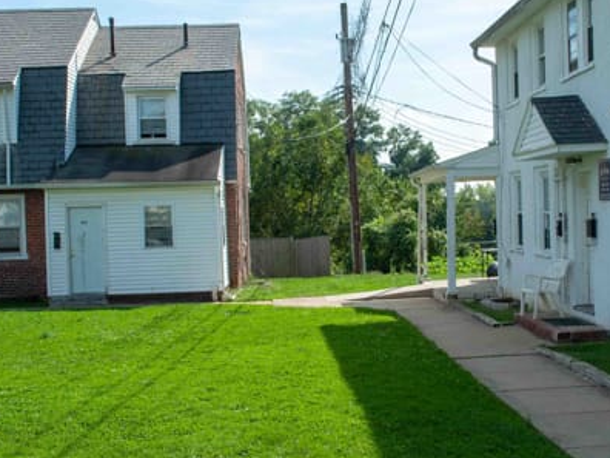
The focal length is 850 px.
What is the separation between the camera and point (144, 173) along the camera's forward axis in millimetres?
20876

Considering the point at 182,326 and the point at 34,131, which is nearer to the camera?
the point at 182,326

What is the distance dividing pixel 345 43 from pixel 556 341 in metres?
17.3

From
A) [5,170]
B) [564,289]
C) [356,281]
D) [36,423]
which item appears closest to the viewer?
[36,423]

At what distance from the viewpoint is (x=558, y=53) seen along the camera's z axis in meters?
14.3

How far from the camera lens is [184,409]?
842cm

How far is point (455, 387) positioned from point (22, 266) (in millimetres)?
15023

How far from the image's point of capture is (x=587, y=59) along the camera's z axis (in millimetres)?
13056

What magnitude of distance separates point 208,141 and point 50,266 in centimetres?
512

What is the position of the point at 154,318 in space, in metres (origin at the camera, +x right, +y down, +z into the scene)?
(-2.93, 1.75, 16.83)

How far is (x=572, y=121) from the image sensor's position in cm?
1271

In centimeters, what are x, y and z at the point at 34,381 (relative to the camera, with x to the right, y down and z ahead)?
(-319, 181, 1025)

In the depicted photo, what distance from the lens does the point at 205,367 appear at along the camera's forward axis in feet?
35.6

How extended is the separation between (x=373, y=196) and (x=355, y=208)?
50.2 feet

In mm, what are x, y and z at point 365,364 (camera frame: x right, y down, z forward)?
(763, 1699, 10649)

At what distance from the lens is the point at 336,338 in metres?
13.2

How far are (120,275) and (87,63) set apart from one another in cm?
659

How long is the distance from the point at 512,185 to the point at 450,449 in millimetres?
11494

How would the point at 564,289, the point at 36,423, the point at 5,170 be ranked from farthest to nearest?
1. the point at 5,170
2. the point at 564,289
3. the point at 36,423

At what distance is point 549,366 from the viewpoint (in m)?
10.5

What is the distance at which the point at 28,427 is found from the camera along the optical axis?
25.9 feet

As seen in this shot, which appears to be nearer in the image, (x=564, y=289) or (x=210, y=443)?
(x=210, y=443)

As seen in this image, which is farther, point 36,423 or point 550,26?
point 550,26
